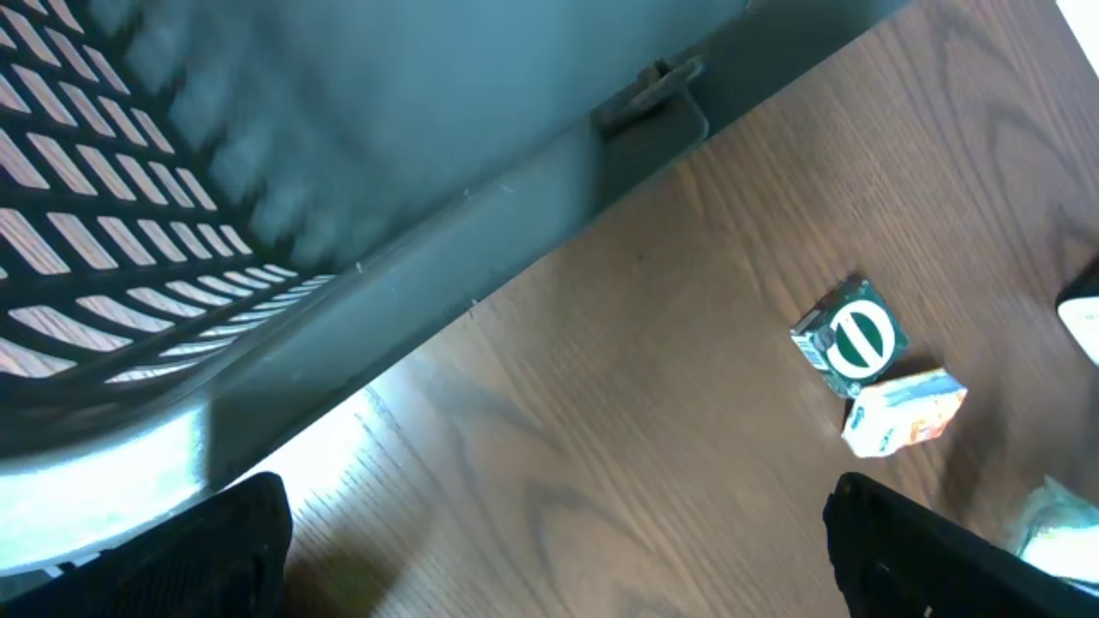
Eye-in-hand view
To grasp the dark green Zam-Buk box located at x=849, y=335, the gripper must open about 6.6 cm.
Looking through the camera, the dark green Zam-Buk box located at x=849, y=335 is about 39.7 cm away.
